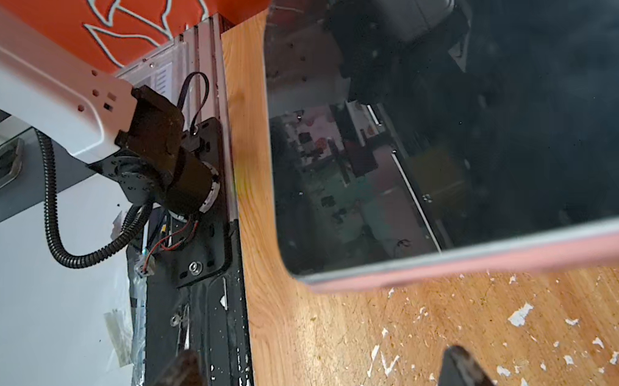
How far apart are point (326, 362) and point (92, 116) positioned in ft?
0.90

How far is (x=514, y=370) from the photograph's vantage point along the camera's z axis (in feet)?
1.01

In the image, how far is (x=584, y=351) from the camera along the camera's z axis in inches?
11.56

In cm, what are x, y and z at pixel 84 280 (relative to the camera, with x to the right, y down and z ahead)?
(-27.5, 9.6, 52.9)

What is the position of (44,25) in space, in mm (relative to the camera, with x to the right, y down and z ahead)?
(-410, -245, 618)

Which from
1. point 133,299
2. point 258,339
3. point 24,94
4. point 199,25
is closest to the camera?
point 24,94

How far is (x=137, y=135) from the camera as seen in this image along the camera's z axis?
376 millimetres

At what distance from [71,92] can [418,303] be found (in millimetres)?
324

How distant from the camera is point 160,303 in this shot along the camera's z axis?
0.47 m

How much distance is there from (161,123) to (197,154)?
4.92 inches

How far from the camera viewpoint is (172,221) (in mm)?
483

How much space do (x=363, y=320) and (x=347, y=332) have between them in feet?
0.06

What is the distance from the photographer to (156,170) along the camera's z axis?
0.39 m

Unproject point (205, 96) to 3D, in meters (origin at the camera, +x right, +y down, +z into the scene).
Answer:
(-0.145, -0.129, 0.567)

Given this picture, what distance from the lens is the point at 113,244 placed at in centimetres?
41.1

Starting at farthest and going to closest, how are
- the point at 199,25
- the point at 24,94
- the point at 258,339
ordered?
the point at 199,25
the point at 258,339
the point at 24,94

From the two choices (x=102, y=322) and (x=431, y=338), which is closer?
(x=431, y=338)

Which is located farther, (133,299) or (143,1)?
(143,1)

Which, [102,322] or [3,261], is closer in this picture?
[102,322]

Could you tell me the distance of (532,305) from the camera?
316 mm

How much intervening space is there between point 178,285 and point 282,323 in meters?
0.14

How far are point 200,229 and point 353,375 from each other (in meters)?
0.22

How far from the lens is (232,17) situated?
2.188 ft
